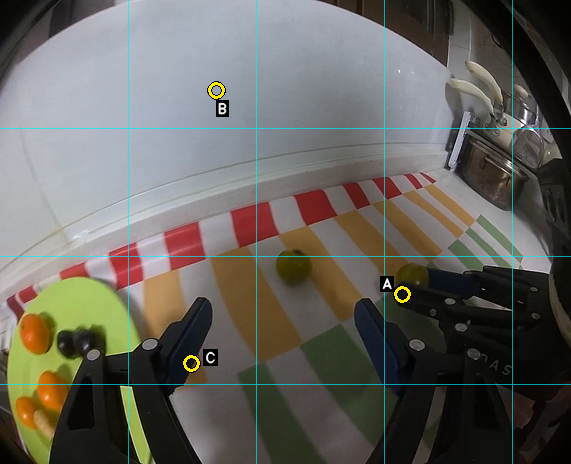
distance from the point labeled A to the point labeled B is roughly 21.7 centimeters
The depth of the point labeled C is 7.8 centimeters.
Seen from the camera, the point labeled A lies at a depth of 13.3 centimeters.
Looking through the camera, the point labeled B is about 14.8 centimeters away.
